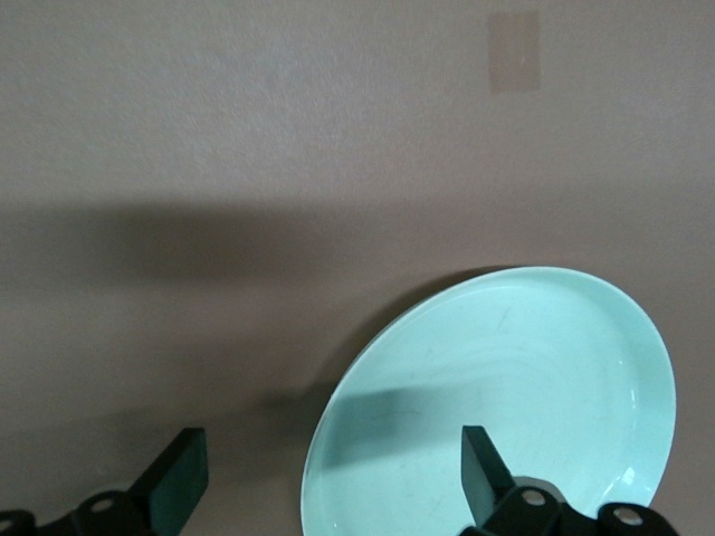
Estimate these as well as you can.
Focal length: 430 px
Prompt: So how far away from us is the spot at (122, 423) in this picture? Answer in a sentence.
Response: The spot at (122, 423) has a depth from the camera of 15.7cm.

Prompt: Which of these two is further from the camera: the spot at (72, 44), the spot at (38, 509)? Answer in a sentence.
Response: For the spot at (72, 44) versus the spot at (38, 509), the deeper object is the spot at (38, 509).

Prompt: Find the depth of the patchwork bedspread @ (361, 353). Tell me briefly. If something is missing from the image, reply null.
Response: null

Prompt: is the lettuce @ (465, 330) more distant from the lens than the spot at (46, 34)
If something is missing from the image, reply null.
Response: null

Prompt: Can the camera see the green plate right now?
Response: yes

